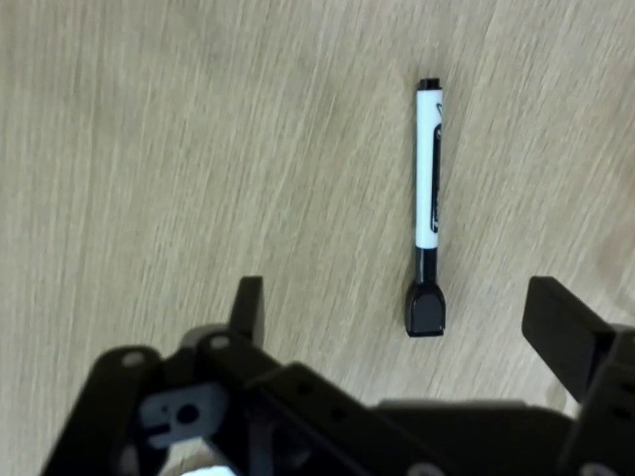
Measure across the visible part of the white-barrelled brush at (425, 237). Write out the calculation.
Real span ≈ 12.0 cm
Endpoints: (425, 78), (425, 336)
Span in the image = 336 - 78 = 258 px
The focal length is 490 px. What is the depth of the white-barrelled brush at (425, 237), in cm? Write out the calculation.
Depth = focal length · real span / span in the image = 490 · 12.0 / 258 = 22.8 cm
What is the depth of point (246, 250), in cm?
23.0
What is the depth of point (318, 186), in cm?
22.2
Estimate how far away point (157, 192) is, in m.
0.221
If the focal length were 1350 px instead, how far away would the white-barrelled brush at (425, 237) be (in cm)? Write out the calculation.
Depth = focal length · real span / span in the image = 1350 · 12.0 / 258 = 62.8 cm
